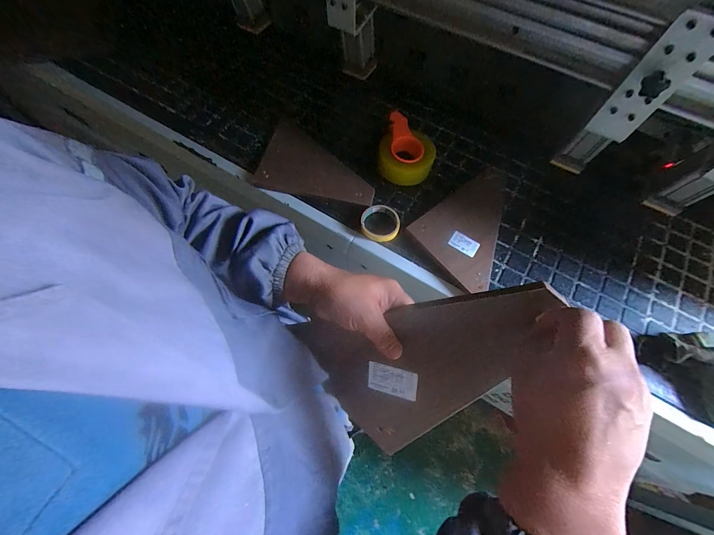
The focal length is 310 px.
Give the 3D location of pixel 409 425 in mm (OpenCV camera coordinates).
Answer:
(67, 202, 392)

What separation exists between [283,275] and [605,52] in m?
0.67

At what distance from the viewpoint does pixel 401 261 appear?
2.328 ft

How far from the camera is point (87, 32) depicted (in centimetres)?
80.3

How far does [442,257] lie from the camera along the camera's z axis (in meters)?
0.69

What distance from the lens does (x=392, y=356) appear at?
1.140 feet

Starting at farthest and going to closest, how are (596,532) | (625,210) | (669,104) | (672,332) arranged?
(625,210) > (672,332) > (669,104) > (596,532)

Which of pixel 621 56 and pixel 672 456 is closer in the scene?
pixel 621 56

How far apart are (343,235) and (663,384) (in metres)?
0.71

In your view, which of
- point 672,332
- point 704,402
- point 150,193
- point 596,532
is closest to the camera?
point 596,532

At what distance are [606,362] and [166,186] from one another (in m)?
0.42

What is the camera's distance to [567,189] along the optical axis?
788mm

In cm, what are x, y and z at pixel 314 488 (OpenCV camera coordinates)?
(-3.5, 18.3, 25.5)

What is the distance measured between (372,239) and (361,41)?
0.49 meters

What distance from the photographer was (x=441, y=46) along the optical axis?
727 millimetres

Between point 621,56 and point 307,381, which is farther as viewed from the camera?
point 621,56

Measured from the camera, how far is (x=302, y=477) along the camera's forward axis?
249 millimetres

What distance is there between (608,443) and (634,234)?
760mm

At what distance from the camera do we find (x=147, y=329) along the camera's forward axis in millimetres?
186

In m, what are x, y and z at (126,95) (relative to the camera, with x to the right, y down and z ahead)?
(-0.708, -0.527, 0.945)

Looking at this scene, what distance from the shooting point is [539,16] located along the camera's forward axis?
0.53 metres

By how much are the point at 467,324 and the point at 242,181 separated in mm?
680

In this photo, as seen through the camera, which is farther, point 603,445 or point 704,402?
point 704,402
